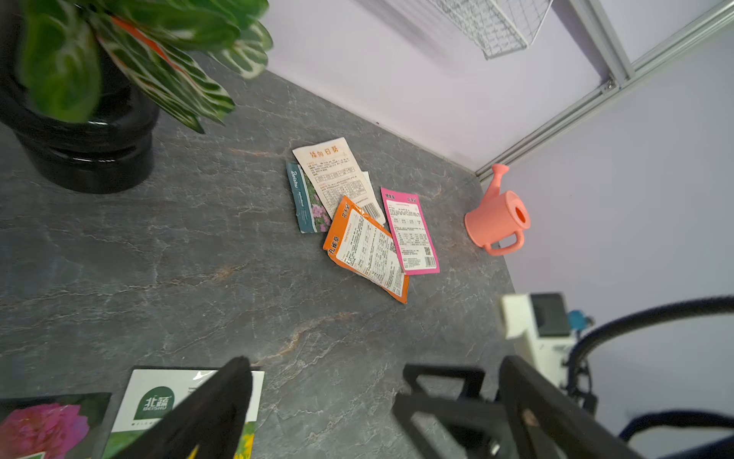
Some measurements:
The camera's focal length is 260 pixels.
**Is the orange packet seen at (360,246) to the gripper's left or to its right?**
left

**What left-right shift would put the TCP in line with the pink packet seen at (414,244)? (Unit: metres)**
right 0.089 m

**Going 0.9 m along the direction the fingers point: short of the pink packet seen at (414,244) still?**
no

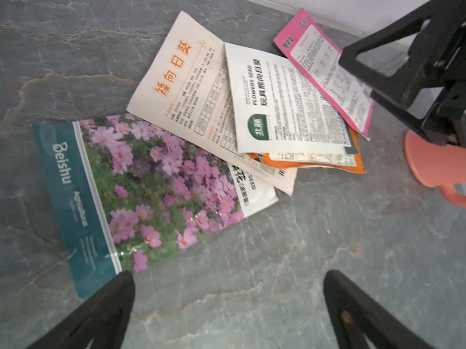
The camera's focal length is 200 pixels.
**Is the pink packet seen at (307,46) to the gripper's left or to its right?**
right

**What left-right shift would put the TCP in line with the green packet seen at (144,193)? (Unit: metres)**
left 0.064 m

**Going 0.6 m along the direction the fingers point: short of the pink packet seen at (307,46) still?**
no

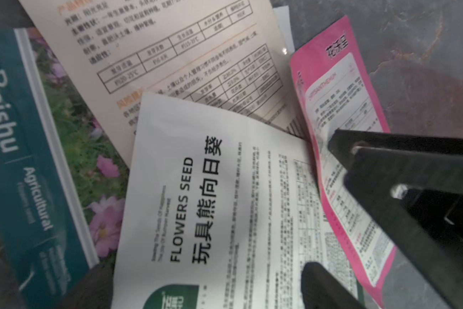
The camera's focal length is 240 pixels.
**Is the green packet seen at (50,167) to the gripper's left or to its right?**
left

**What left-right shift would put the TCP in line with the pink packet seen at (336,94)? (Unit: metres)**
right 0.097 m

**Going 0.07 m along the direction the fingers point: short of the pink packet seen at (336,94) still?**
yes

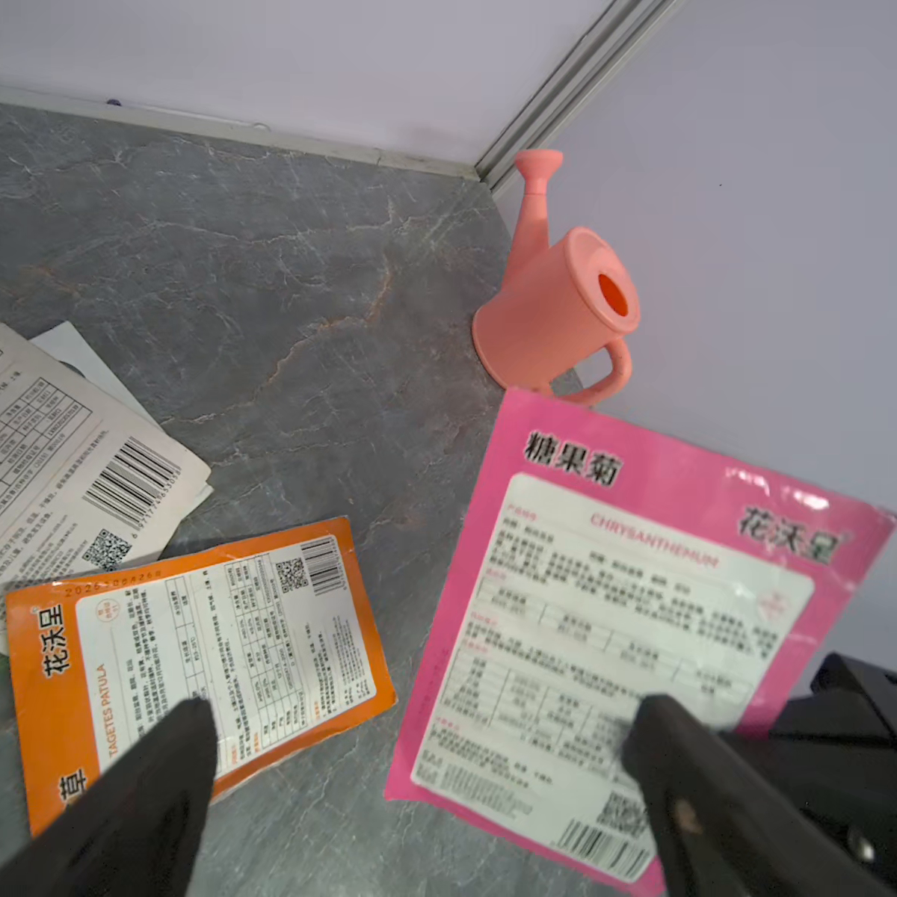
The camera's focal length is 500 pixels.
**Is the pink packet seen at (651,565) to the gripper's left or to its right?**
right

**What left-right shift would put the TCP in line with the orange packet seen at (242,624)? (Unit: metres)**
left 0.093 m

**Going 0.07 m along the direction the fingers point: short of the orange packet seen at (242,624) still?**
yes

